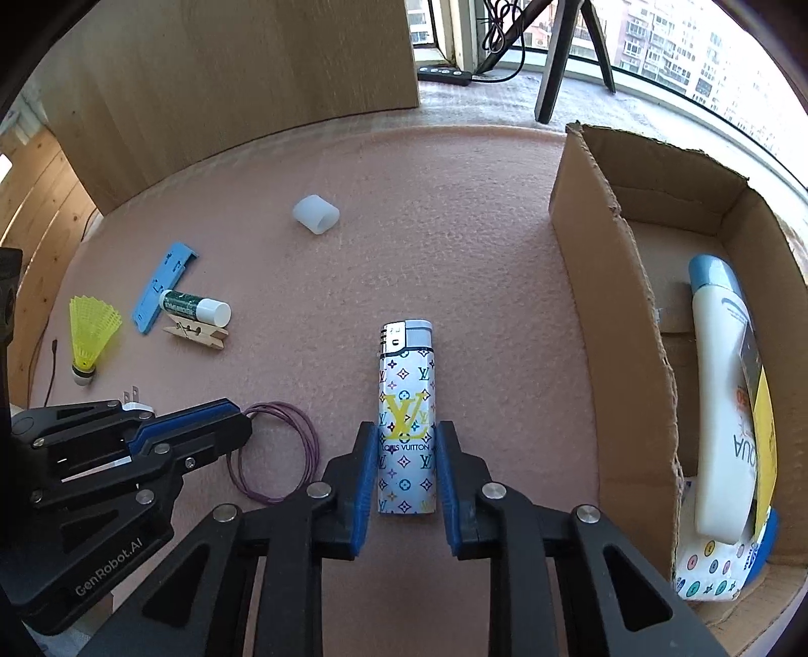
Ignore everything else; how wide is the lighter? Approx. 2 centimetres.
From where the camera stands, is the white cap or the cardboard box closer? The cardboard box.
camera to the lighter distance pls Approx. 12 centimetres.
